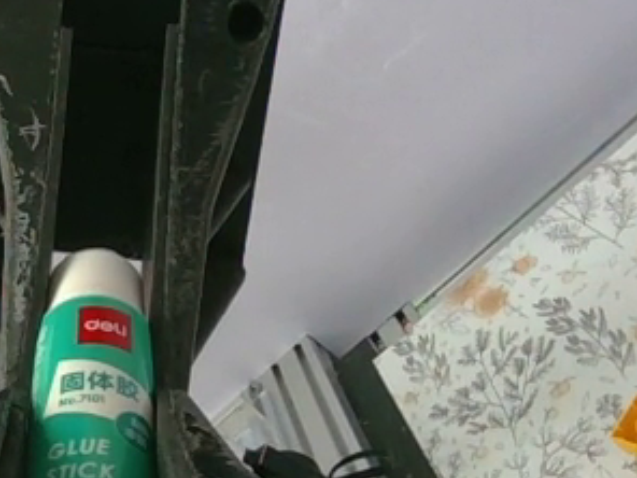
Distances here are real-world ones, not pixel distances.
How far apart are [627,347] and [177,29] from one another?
0.53 meters

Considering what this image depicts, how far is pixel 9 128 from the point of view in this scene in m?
0.18

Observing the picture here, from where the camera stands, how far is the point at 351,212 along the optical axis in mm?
876

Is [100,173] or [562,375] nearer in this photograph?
[100,173]

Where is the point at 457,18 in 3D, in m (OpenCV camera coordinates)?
(0.107, -0.179, 0.818)

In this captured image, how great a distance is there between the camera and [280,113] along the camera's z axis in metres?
0.81

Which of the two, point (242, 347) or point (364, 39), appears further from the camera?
point (242, 347)

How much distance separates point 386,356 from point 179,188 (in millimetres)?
662

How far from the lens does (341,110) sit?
0.83 m

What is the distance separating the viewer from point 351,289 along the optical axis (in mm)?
913

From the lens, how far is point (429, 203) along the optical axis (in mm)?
891

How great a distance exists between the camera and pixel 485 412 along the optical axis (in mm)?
706

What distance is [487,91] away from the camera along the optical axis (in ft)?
2.80

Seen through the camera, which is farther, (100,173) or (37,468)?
(100,173)

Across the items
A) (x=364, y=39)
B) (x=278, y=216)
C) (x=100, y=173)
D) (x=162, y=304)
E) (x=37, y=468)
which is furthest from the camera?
(x=278, y=216)

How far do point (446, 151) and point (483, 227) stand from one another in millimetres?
78

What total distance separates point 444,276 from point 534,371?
0.644 feet

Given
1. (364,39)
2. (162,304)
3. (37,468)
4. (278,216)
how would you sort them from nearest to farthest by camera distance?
(37,468)
(162,304)
(364,39)
(278,216)

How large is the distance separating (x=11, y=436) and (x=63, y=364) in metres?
0.02

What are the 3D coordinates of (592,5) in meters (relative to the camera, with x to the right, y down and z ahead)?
(0.216, -0.190, 0.846)

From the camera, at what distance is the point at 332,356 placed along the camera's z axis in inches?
36.86

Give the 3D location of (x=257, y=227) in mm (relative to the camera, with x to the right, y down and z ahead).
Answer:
(-58, -10, 856)

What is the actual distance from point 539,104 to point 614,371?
29.6 centimetres
